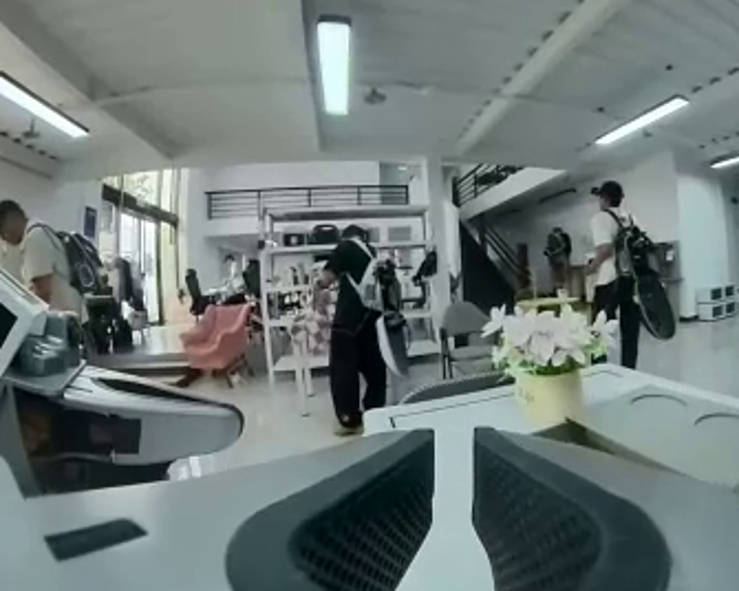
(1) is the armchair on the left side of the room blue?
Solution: no, it's pink.
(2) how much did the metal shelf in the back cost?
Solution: can't tell from the photo.
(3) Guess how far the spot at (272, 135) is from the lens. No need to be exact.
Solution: Close to 13 feet.
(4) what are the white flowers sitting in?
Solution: the white flowers are in a yellow pot.
